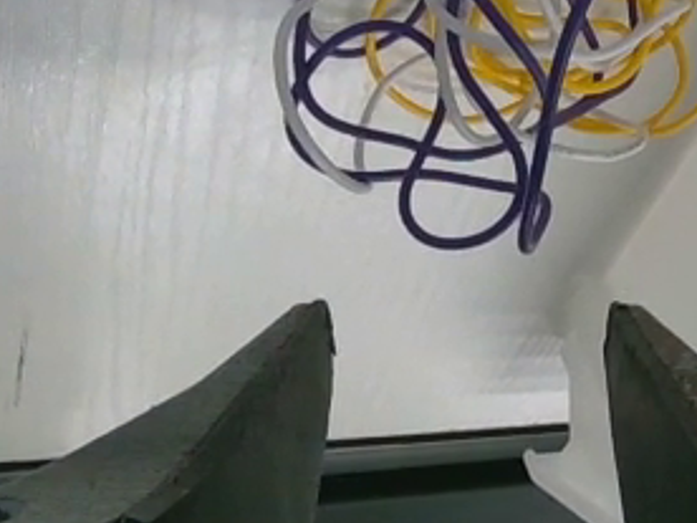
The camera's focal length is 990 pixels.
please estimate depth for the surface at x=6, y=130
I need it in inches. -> About 7.7 in.
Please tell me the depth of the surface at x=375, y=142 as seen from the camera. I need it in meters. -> That's 0.218 m.
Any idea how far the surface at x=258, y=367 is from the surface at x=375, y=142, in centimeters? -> roughly 11.0 cm
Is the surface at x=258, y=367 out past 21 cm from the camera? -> No
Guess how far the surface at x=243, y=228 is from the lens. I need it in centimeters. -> Looks like 23.1 cm.
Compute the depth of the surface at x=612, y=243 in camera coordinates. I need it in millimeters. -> I'd say 263 mm.
